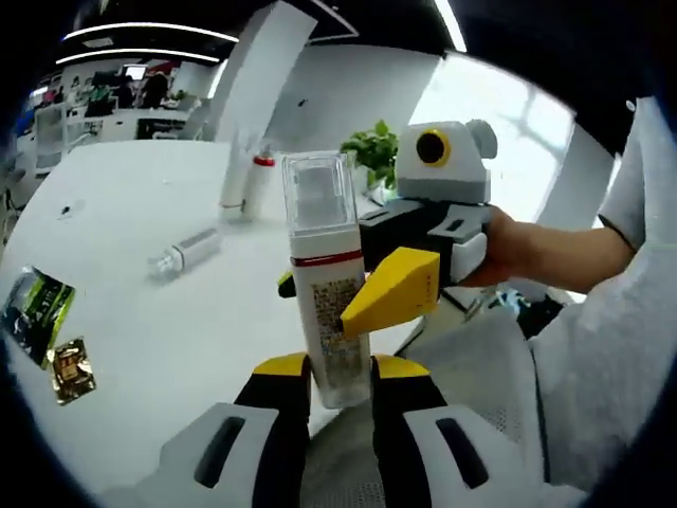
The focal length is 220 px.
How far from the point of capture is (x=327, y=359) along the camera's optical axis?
90mm

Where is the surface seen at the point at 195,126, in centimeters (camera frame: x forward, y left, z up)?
(142.8, 130.1, 112.7)

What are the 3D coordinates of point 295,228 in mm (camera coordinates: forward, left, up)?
(81, 17, 10)

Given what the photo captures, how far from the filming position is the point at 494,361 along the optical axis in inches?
6.56

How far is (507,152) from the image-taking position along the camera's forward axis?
1673 mm

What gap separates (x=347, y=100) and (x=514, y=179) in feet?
7.471

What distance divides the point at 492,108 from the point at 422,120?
0.856m

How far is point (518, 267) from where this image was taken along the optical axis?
0.153 m

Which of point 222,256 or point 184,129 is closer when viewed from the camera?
point 222,256

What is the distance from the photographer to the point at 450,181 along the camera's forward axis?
14.2 cm

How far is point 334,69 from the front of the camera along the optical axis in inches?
97.79

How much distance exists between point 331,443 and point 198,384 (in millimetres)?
135

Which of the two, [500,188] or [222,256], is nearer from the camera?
[222,256]

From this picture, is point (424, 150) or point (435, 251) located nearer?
point (435, 251)

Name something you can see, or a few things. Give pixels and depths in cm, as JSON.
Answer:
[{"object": "desk", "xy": [159, 339], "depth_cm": 15.7}, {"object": "pump bottle", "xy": [323, 277], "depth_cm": 8.3}]

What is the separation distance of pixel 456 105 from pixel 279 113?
2706mm

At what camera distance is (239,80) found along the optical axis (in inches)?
73.07

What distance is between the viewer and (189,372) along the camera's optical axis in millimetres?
152
